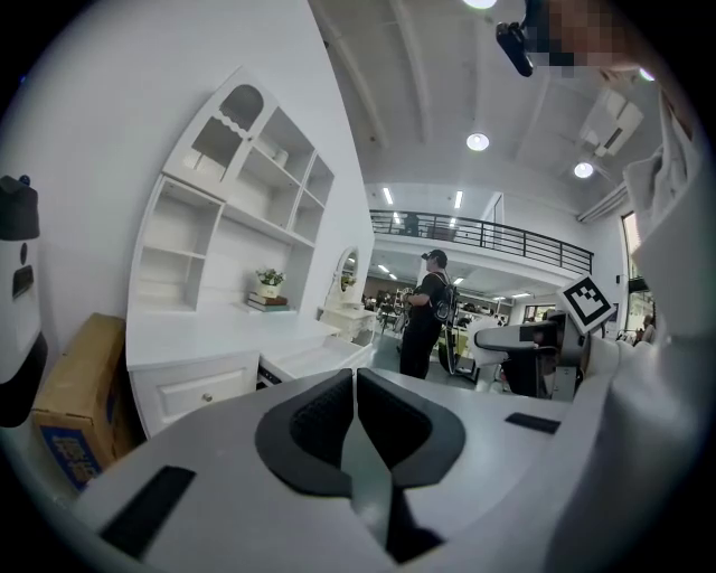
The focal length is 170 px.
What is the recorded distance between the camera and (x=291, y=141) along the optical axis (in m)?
0.87

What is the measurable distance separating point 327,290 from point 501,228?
5153 mm

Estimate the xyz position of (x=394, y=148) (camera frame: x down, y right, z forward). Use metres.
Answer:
(-4.316, 1.218, 4.297)

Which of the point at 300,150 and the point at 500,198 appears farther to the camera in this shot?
the point at 500,198

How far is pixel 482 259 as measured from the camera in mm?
3760

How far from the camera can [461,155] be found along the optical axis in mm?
3705

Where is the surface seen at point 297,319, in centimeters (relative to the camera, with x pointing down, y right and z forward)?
(20.3, -36.6, 102.8)

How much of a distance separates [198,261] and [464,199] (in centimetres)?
632.2

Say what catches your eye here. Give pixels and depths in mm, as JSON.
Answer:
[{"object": "drawer", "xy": [319, 359], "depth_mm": 814}]

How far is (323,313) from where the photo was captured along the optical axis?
5.941ft

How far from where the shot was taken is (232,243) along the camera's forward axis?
844mm

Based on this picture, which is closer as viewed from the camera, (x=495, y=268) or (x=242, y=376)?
(x=242, y=376)

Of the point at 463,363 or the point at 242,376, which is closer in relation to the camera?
the point at 242,376

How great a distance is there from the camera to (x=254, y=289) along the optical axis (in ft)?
3.45

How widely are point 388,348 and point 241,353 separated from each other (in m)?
3.45

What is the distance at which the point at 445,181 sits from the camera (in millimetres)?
4298

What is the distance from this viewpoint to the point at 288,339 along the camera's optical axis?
0.68 meters

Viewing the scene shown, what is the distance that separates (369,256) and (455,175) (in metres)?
4.12
